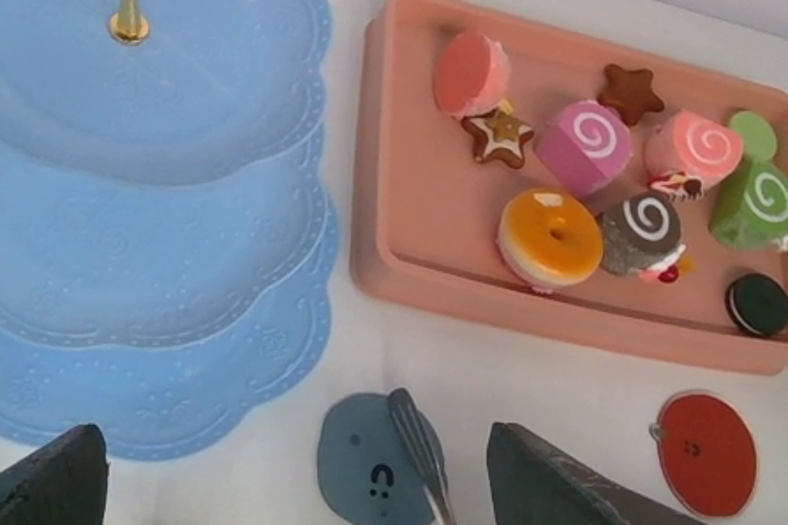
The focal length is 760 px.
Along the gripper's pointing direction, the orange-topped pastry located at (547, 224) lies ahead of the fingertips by 29.2 cm.
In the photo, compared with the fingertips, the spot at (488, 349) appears higher.
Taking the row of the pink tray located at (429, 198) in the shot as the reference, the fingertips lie below it.
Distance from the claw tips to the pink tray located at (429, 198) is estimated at 39.3 cm.
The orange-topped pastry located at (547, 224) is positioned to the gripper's right.
